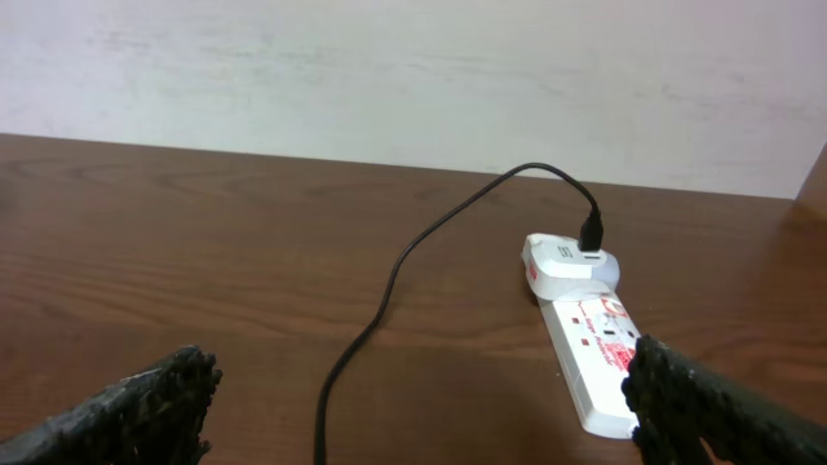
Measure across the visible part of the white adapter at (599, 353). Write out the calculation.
Actual size: about 15.5 cm
Opposite edges: (561, 237), (627, 437)
Size in the image = sqrt((627 - 561)^2 + (437 - 237)^2) = 211 px
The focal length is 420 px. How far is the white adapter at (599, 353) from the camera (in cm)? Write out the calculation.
Depth = focal length * actual size / size in the image = 420 * 15.5 / 211 = 30.9 cm
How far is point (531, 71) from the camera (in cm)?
54.5
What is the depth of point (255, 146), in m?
0.609
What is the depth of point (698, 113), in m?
0.565
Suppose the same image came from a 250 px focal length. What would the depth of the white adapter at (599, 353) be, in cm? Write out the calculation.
Depth = focal length * actual size / size in the image = 250 * 15.5 / 211 = 18.4 cm
